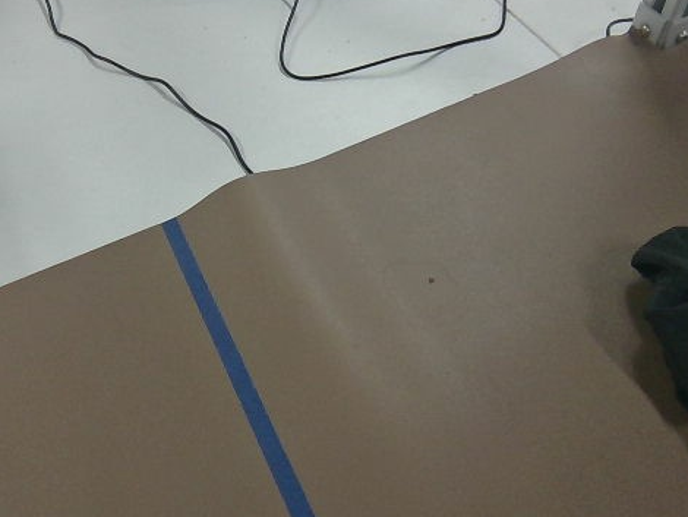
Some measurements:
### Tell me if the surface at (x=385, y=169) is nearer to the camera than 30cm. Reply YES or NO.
NO

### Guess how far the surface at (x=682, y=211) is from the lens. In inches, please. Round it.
16in

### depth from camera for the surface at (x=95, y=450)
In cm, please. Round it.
34cm

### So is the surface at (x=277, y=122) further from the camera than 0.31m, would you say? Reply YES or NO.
YES

